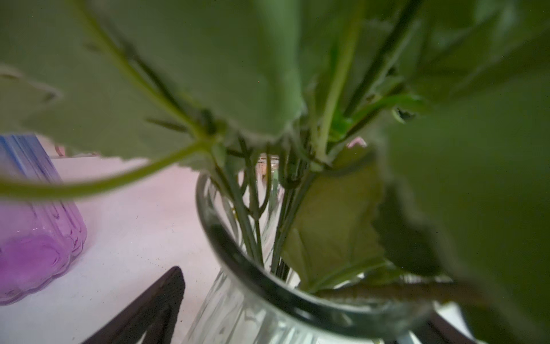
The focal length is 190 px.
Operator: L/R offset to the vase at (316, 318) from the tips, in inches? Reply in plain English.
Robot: Around 0.5 inches right.
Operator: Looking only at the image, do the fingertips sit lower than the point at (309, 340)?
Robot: No.
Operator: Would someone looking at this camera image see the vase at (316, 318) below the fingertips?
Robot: Yes.
